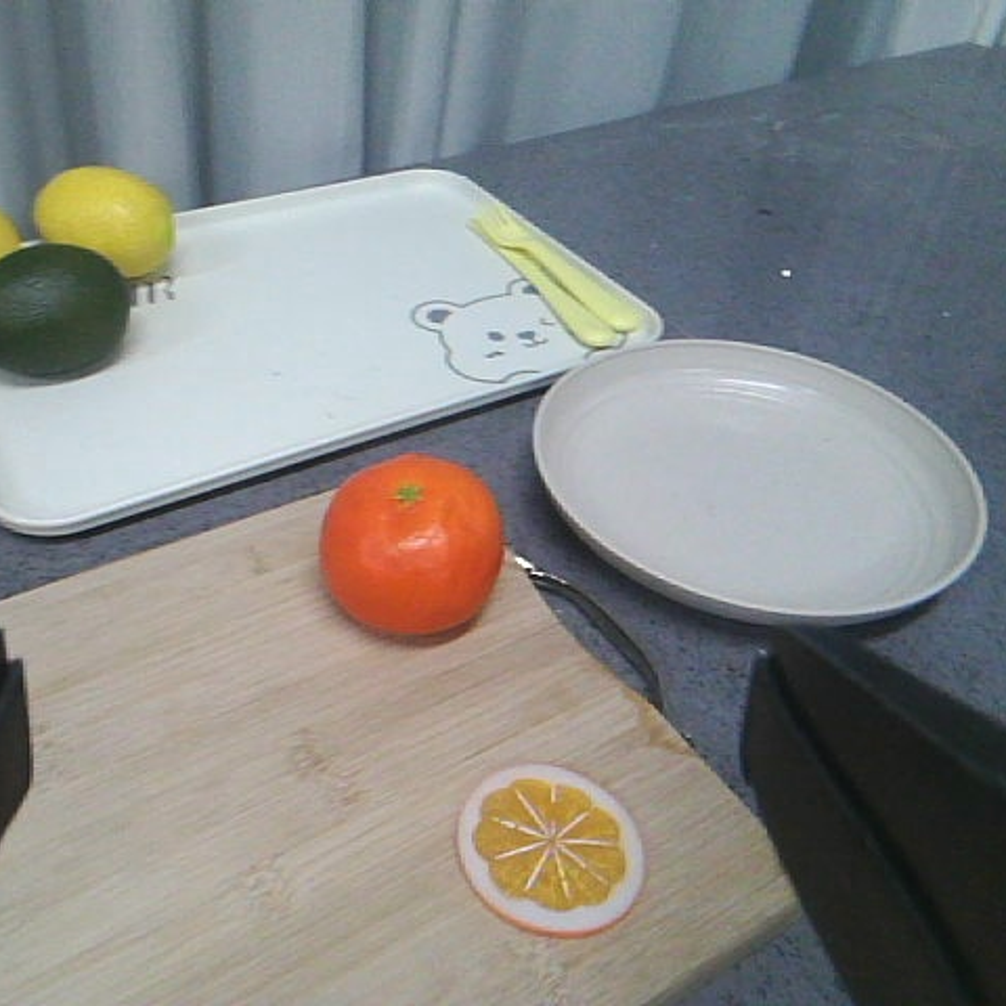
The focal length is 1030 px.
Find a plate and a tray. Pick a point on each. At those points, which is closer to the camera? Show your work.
Plate: pixel (751, 480), depth ≈ 50.1 cm
Tray: pixel (323, 319), depth ≈ 58.5 cm
Comparison: 50.1 < 58.5
Answer: plate
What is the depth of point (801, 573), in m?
0.45
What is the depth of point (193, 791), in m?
0.34
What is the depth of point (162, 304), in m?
0.59
